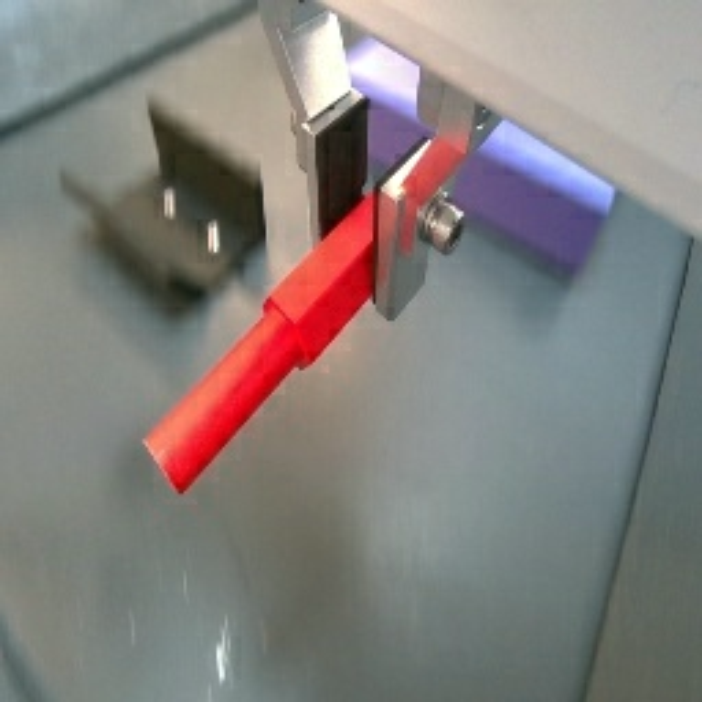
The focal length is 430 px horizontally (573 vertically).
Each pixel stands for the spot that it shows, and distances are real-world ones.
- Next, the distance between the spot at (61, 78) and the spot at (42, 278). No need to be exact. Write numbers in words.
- Twenty-one centimetres
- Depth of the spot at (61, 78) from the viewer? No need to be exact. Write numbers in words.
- Forty-two centimetres
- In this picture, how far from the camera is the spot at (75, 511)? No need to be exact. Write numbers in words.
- Twenty-two centimetres
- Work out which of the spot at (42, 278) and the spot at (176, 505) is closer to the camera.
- The spot at (176, 505)
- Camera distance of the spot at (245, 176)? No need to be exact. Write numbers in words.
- Thirty centimetres
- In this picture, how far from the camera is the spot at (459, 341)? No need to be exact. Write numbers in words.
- Twenty-nine centimetres
